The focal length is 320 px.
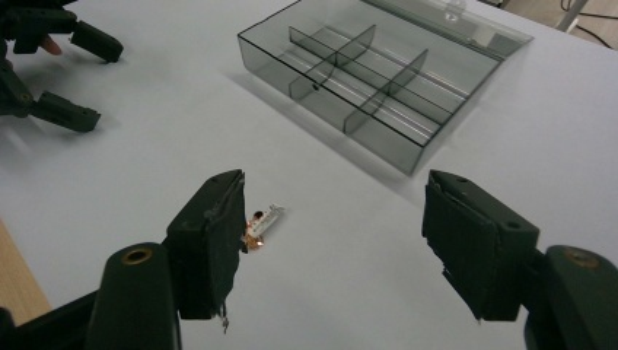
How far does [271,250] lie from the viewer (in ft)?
0.690

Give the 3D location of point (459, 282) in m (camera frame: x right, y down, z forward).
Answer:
(0.040, 0.028, 0.082)

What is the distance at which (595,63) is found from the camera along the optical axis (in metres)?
0.317

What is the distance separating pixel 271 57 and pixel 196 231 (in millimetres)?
213

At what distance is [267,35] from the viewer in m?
0.292

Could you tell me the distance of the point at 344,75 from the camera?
29.6 centimetres

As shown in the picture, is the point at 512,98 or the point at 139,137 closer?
the point at 139,137

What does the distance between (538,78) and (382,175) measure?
0.201 metres

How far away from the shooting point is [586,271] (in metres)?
0.061

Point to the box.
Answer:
(379, 72)

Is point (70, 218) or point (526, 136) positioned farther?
point (526, 136)

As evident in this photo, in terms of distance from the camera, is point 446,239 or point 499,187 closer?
point 446,239

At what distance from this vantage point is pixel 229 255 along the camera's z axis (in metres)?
0.082

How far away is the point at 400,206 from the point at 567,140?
0.530 ft

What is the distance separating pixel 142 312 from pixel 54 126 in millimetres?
299

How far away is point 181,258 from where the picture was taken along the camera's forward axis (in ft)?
0.228

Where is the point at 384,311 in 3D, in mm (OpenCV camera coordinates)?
(45, 82, 190)

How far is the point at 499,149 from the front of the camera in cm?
25.6
